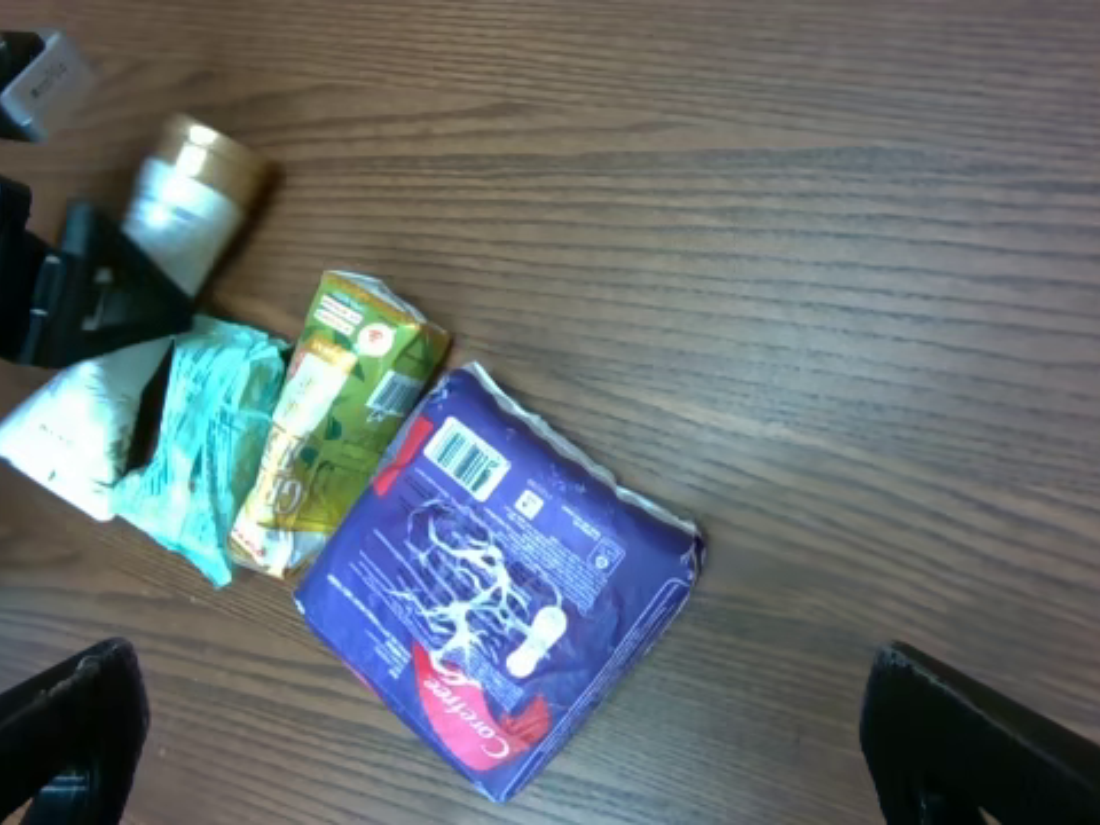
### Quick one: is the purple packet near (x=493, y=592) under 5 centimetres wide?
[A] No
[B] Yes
[A] No

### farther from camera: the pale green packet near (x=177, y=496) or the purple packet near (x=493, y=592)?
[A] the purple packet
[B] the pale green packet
[B] the pale green packet

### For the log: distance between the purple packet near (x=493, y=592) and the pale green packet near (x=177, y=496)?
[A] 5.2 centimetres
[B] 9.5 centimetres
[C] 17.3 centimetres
[C] 17.3 centimetres

